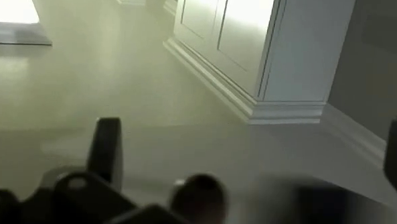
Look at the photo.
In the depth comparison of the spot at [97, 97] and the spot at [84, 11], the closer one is the spot at [97, 97].
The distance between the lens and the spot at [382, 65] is 1.88 m.
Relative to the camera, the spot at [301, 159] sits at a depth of 1.84 m.
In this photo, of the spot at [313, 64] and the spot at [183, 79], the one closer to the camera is the spot at [313, 64].
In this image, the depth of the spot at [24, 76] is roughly 2.12 m.
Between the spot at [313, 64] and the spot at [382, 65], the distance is 0.27 m.
